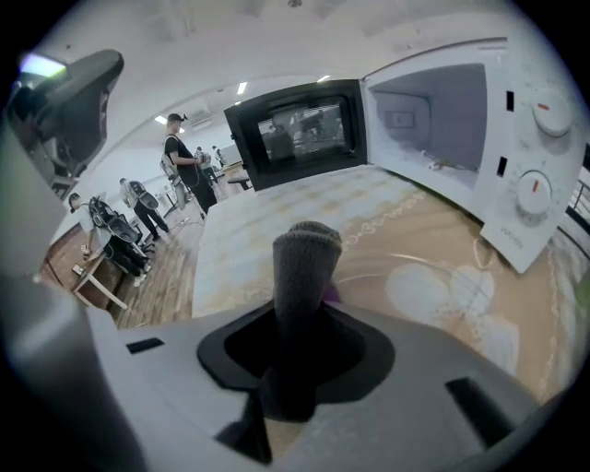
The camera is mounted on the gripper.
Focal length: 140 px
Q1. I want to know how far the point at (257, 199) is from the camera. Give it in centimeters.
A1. Approx. 36.5 centimetres

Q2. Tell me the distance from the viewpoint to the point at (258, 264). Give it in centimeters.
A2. Approx. 18.4 centimetres

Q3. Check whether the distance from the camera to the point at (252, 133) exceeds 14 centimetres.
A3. Yes

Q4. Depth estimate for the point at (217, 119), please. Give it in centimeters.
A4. Approx. 488.1 centimetres

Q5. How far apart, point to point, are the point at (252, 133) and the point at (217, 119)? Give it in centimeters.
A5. Approx. 766.0 centimetres

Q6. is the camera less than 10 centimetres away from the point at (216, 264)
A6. No

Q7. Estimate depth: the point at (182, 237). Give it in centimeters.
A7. Approx. 216.8 centimetres

